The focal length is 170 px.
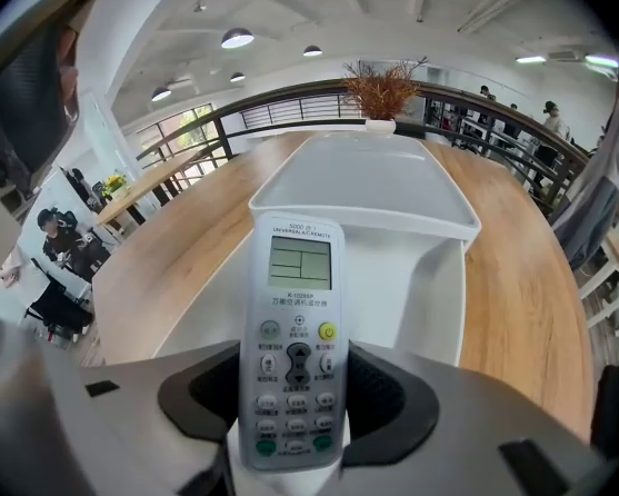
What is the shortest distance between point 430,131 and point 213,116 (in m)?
1.504

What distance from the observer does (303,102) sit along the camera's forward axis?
16.258 feet

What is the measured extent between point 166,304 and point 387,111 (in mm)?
660

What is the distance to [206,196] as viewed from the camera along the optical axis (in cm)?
37.8

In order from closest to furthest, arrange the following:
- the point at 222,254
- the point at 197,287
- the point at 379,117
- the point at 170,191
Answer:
the point at 197,287
the point at 222,254
the point at 379,117
the point at 170,191

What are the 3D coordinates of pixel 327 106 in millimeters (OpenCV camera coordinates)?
(677, -4867, 4862)

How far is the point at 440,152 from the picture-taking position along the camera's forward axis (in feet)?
1.438

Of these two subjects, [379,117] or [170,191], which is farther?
[170,191]

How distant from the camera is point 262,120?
19.429ft

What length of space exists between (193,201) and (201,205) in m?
0.051

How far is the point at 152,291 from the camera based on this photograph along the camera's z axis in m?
0.193

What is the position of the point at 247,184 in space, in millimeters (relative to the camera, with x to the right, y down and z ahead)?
(-150, -158, 382)

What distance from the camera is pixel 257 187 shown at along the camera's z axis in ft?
1.181

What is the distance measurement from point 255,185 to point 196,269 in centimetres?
24.1

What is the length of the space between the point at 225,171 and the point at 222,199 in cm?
20.8

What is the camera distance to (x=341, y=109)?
4.695m

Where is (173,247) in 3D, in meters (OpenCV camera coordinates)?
(-0.251, -0.004, 0.257)

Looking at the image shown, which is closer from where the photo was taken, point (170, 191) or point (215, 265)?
point (215, 265)

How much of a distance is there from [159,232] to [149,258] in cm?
8.4

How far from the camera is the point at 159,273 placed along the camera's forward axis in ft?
0.716

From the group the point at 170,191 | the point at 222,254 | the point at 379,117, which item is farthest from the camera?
the point at 170,191

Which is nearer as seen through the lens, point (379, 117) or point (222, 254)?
point (222, 254)

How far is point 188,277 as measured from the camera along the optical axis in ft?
0.673
